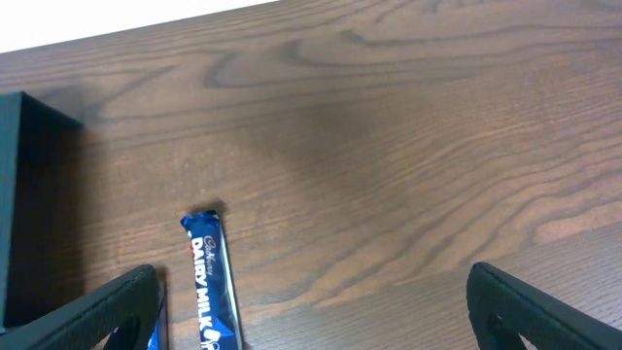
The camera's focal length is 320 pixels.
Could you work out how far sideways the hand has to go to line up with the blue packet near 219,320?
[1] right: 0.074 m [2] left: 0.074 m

[2] left: 0.074 m

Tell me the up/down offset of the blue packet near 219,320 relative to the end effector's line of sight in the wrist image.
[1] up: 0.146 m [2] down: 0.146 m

[2] down: 0.146 m

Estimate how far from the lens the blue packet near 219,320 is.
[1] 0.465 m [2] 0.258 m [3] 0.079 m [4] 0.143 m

[2] 0.258 m

